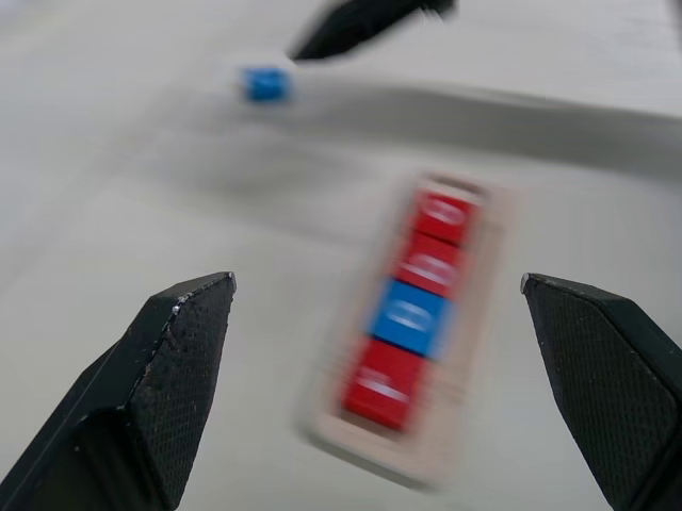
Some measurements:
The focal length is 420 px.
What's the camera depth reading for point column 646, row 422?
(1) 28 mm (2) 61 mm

2

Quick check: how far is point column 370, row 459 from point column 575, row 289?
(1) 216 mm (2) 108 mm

2

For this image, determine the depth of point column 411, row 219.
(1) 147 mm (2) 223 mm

2

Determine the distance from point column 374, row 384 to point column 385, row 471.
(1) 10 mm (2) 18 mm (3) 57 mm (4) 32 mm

4

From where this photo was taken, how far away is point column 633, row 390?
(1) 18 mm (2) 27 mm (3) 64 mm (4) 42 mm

3

